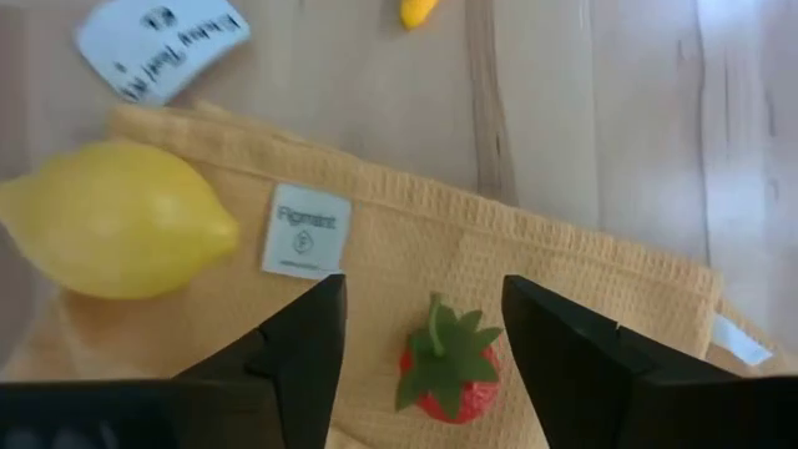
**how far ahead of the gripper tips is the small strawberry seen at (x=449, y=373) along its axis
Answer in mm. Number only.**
12

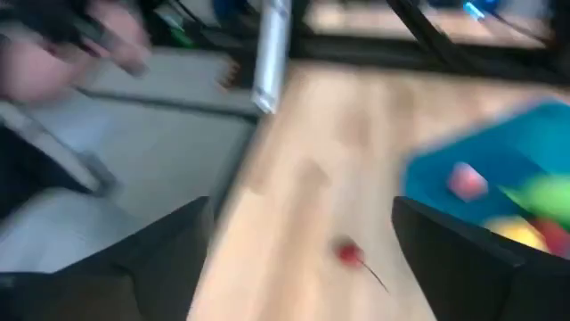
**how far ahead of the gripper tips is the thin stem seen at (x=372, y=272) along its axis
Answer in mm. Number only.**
112

